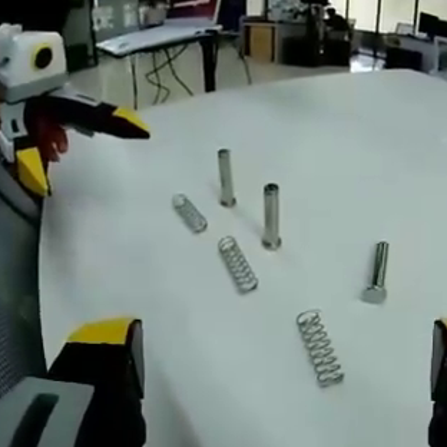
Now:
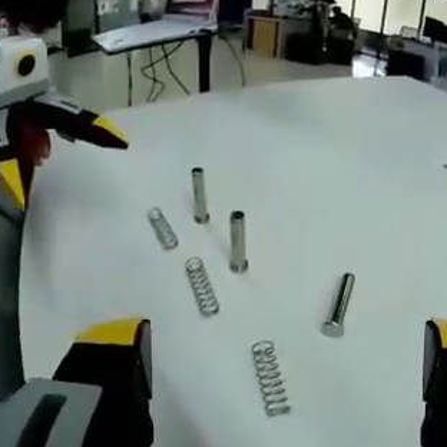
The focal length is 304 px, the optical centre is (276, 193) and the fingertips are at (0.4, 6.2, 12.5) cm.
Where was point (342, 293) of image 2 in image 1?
[379, 260]
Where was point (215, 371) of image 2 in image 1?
[260, 347]
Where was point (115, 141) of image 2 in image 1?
[136, 131]
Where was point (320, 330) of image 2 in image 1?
[360, 297]
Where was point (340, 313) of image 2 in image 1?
[379, 279]
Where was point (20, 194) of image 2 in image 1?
[43, 181]
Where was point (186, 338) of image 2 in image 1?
[223, 317]
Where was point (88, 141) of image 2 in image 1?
[107, 133]
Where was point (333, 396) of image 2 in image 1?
[383, 360]
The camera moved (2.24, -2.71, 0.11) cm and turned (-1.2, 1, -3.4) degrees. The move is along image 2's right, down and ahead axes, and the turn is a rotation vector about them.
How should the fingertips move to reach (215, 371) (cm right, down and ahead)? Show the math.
In image 1: (260, 347)
Lens distortion: too large to triangulate
Depth: about 17.8 cm
Right of the camera: about -4.1 cm
Down from the camera: about 12.1 cm
From the fingertips = (right, down, depth) - fingertips = (-4.1, 12.1, 17.8) - (0.4, 6.2, 12.5) = (-4.5, 5.9, 5.3) cm
Between the fingers? no
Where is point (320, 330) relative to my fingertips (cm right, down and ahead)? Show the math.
In image 1: (360, 297)
Lens distortion: too large to triangulate
Depth: about 21.2 cm
Right of the camera: about 3.3 cm
Down from the camera: about 10.4 cm
From the fingertips = (right, down, depth) - fingertips = (3.3, 10.4, 21.2) - (0.4, 6.2, 12.5) = (2.9, 4.2, 8.7) cm
Between the fingers? no
